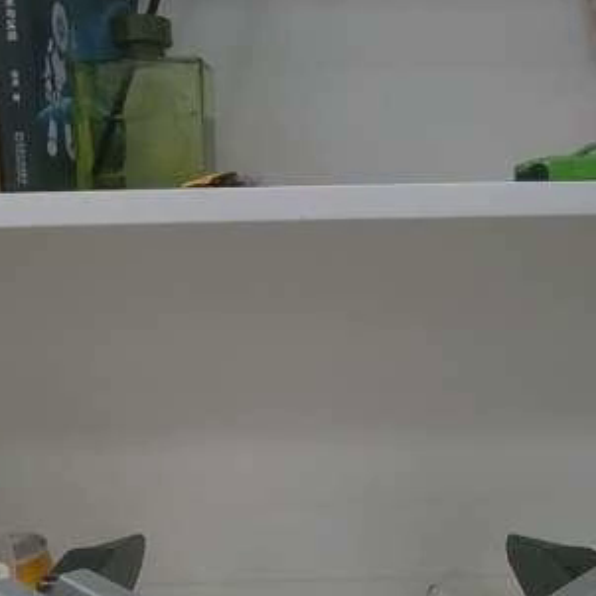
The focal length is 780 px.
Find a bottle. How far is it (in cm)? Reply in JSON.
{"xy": [147, 115], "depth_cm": 51.5}
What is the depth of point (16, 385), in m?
0.679
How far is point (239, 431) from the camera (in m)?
0.688
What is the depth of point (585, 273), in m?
0.663
